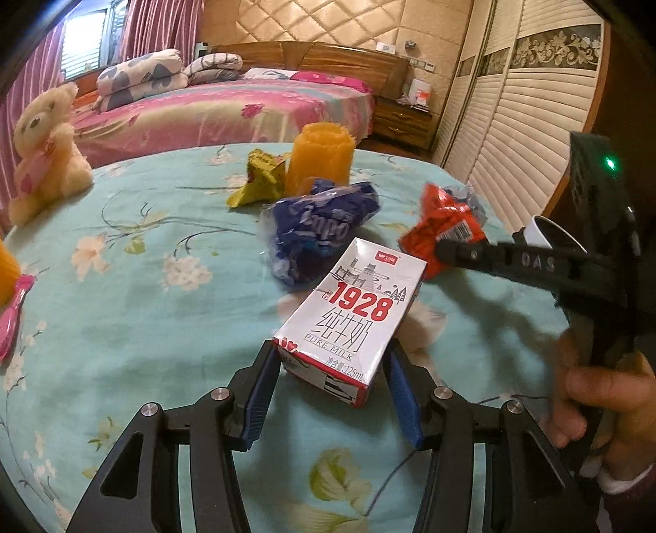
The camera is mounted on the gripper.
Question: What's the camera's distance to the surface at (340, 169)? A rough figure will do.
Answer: 23 cm

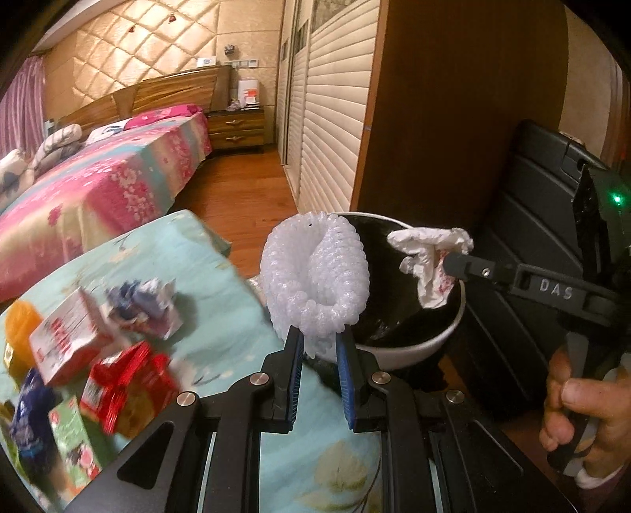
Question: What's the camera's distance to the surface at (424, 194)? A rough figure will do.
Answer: 34 cm

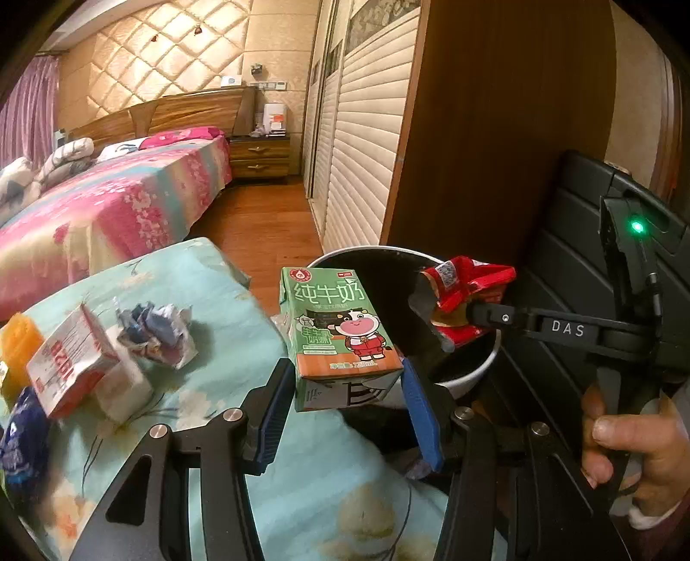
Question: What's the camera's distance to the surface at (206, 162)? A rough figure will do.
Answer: 105 cm

